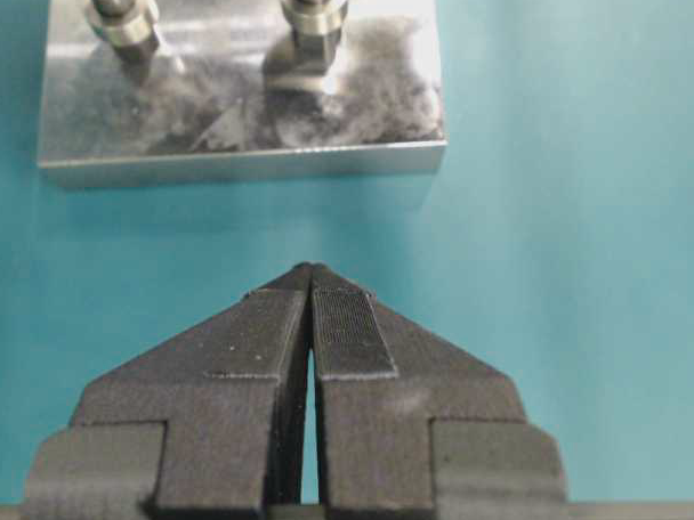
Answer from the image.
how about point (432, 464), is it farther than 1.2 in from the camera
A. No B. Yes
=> B. Yes
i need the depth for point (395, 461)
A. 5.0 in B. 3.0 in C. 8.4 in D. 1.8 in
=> B. 3.0 in
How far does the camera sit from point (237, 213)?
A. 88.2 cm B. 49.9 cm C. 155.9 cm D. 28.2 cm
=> D. 28.2 cm
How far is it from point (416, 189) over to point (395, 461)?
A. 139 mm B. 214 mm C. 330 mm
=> B. 214 mm
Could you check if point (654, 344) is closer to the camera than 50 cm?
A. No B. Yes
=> B. Yes
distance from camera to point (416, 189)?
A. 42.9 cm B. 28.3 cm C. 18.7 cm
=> B. 28.3 cm
